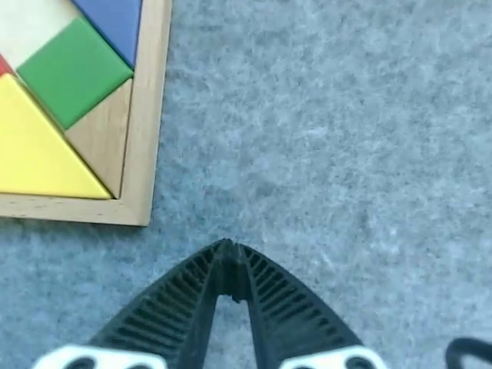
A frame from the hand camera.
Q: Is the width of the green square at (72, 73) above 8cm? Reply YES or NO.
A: NO
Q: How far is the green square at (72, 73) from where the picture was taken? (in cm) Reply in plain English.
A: The range from the camera to the green square at (72, 73) is 13.8cm.
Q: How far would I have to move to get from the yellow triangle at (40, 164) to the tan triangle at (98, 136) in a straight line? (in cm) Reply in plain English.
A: The yellow triangle at (40, 164) and the tan triangle at (98, 136) sit about 2.4cm from each other.
